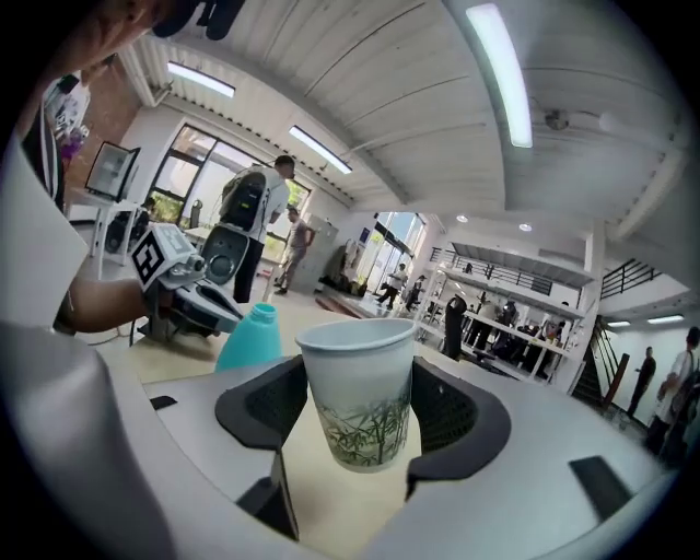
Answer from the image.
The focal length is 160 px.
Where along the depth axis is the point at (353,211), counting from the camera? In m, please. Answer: 4.645 m
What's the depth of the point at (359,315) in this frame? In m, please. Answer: 3.313 m
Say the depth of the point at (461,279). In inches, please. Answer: 82.6 in
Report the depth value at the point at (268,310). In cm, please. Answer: 14.7 cm
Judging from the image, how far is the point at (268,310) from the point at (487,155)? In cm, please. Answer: 258.6 cm
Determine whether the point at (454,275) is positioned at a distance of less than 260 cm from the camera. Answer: yes
